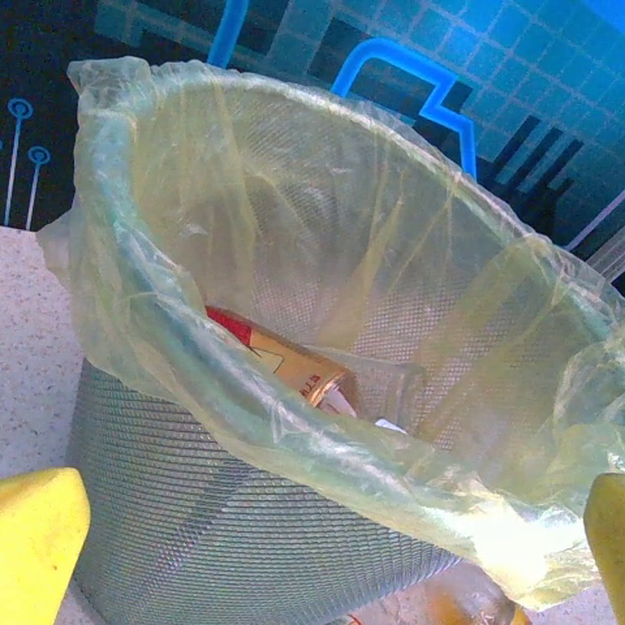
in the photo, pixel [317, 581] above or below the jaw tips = below
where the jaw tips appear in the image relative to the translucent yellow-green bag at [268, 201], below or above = below
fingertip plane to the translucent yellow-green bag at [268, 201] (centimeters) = 26
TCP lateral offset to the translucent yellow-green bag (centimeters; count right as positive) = -4
